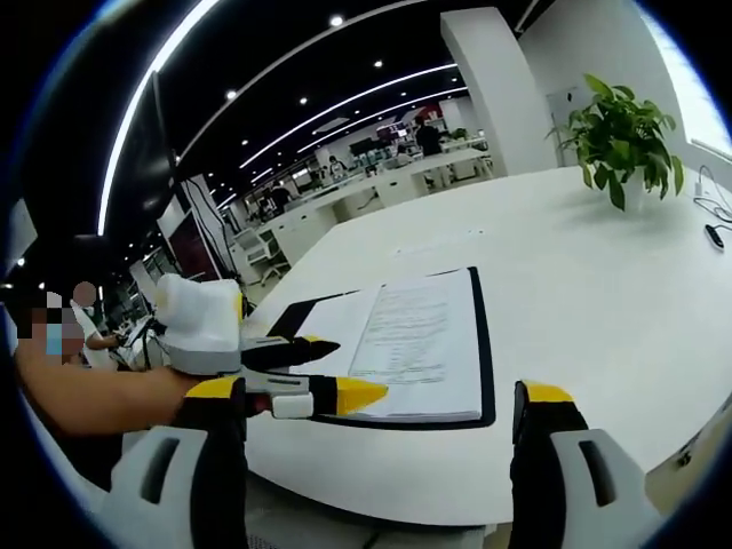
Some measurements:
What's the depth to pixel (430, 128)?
around 150.9 in
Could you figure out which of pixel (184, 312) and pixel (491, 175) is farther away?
pixel (491, 175)
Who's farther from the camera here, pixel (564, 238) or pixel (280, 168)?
pixel (280, 168)
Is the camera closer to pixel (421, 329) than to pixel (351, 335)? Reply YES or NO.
YES
